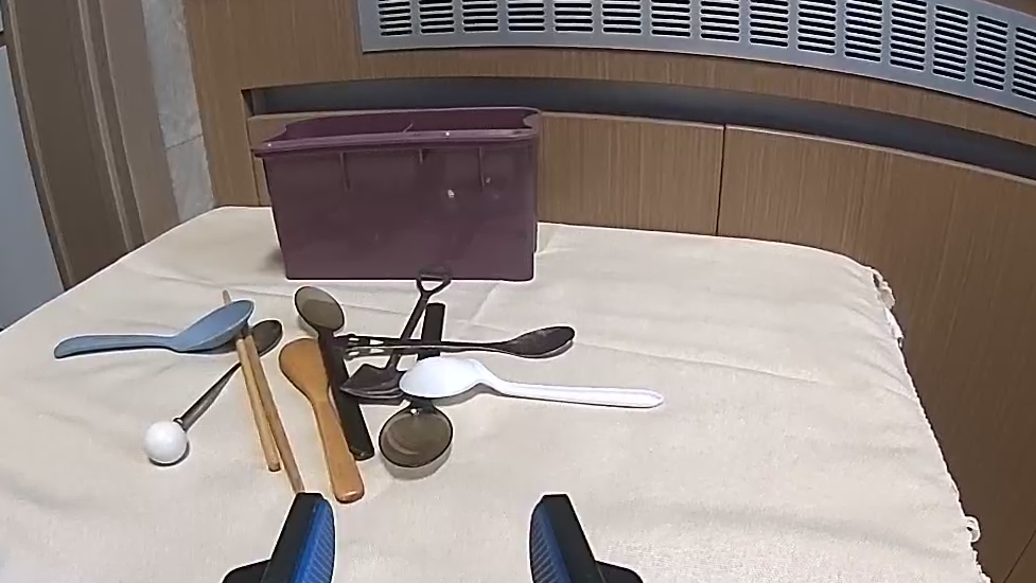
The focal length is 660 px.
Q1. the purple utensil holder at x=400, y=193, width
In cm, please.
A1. Just about 18.0 centimeters.

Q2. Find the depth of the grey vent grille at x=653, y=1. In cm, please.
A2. 41.4 centimeters or so.

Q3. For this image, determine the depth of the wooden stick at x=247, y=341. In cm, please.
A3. It's 38.1 centimeters away.

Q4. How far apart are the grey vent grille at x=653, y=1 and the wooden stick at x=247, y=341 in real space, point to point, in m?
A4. roughly 0.371 meters

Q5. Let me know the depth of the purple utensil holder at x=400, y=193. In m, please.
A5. It's about 0.417 meters away.

